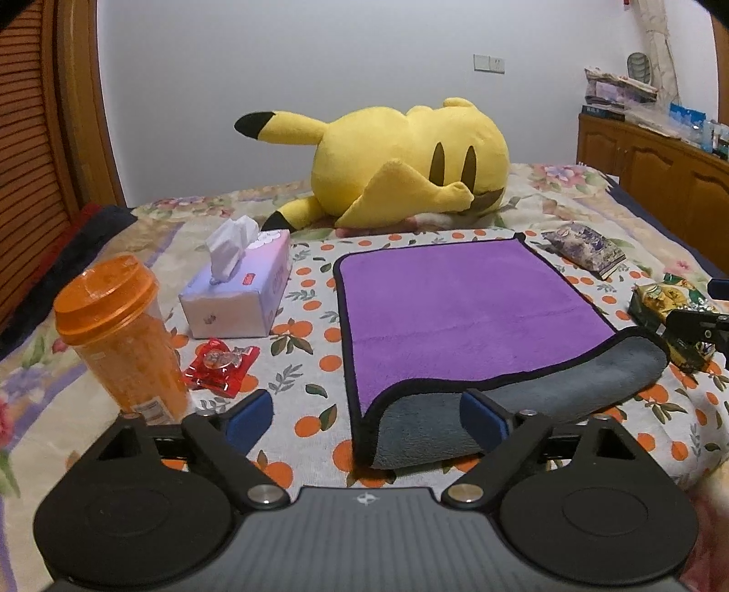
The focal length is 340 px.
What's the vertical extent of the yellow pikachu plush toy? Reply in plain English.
The yellow pikachu plush toy stands 20.2cm high.
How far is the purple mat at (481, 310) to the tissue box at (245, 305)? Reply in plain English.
The real-world distance between the purple mat at (481, 310) and the tissue box at (245, 305) is approximately 24.3cm.
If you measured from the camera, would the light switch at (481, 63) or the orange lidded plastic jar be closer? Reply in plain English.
In the comparison between the light switch at (481, 63) and the orange lidded plastic jar, the closer to the camera is the orange lidded plastic jar.
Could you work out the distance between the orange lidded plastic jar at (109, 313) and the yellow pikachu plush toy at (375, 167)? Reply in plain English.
distance from the orange lidded plastic jar at (109, 313) to the yellow pikachu plush toy at (375, 167) is roughly 47.6cm
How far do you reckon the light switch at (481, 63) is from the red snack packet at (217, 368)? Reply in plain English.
distance from the light switch at (481, 63) to the red snack packet at (217, 368) is roughly 179.1cm
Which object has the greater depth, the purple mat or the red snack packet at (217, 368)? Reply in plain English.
Of the purple mat and the red snack packet at (217, 368), the camera is farther from the purple mat.
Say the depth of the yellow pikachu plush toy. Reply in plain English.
The camera's distance to the yellow pikachu plush toy comes out to 53.2cm.
